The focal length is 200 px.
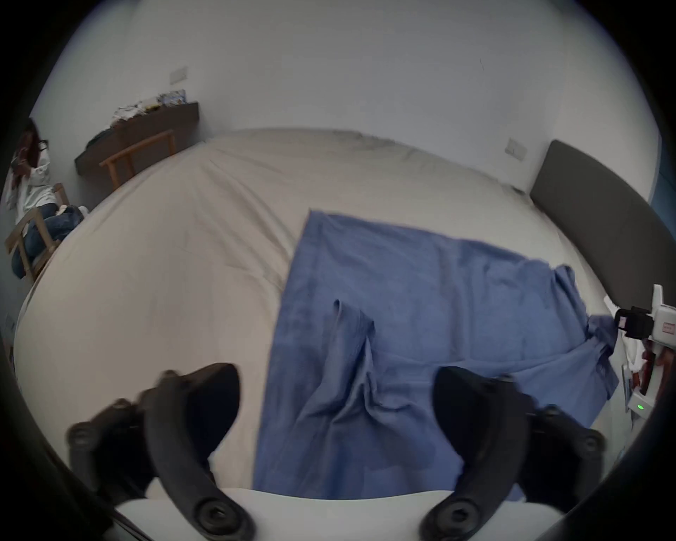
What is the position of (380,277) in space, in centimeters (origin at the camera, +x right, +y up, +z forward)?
(4.5, -0.7, 21.2)

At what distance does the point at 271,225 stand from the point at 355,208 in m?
0.137

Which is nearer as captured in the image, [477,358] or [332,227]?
[477,358]

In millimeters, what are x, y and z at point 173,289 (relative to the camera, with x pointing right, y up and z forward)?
(-179, -19, 169)

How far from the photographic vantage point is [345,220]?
0.281 meters

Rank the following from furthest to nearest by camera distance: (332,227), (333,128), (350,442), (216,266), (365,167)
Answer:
1. (333,128)
2. (365,167)
3. (332,227)
4. (216,266)
5. (350,442)

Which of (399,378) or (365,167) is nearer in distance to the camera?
(399,378)

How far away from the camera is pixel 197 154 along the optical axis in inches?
20.66

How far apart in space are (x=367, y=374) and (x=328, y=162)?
0.491m

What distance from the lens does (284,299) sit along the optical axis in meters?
0.182

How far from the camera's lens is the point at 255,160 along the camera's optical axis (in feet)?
1.488

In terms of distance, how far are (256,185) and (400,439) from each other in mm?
423

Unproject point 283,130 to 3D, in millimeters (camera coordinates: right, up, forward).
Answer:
(-269, 694, 809)

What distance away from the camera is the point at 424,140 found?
885 millimetres

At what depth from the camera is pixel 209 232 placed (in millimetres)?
236

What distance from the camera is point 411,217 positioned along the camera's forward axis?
321 millimetres

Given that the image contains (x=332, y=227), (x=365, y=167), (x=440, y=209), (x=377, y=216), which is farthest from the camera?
(x=365, y=167)

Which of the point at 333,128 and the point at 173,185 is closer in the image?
the point at 173,185

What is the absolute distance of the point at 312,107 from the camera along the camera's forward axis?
832mm

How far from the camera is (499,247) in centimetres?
28.1

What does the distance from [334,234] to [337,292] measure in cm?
9.2

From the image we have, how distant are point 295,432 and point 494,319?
9.31 inches

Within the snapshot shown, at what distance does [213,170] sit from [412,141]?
99.4cm
